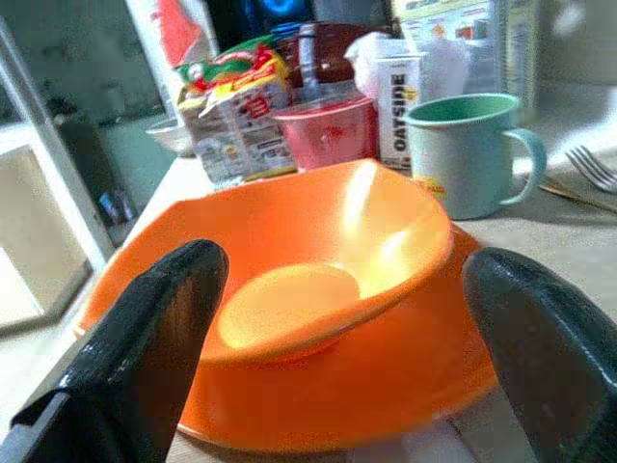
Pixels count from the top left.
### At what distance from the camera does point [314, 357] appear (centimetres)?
19 cm

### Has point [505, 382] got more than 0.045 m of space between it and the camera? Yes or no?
yes

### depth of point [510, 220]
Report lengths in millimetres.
284 mm

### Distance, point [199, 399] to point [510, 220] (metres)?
0.24 m

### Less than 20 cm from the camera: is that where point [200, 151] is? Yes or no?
no

